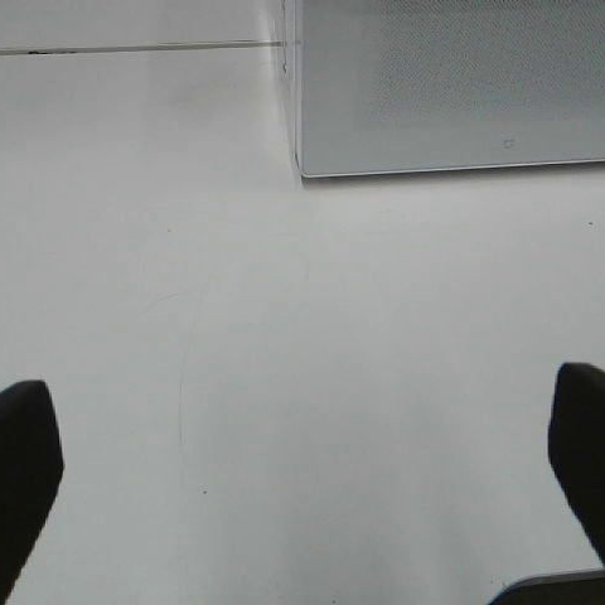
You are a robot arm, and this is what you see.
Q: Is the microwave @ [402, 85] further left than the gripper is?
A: No
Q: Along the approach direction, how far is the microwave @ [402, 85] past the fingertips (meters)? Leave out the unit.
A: 0.388
